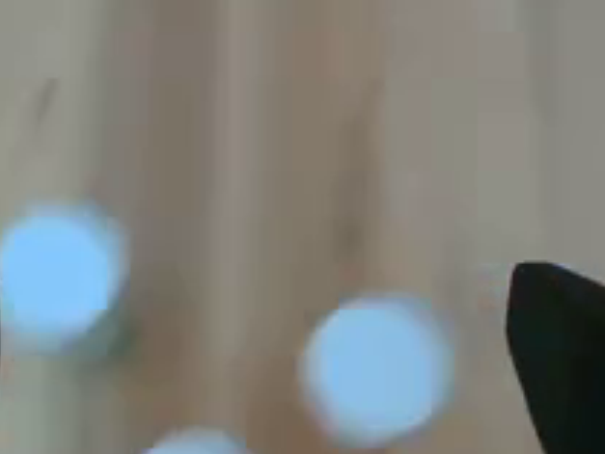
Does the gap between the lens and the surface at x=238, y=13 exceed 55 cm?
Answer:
no
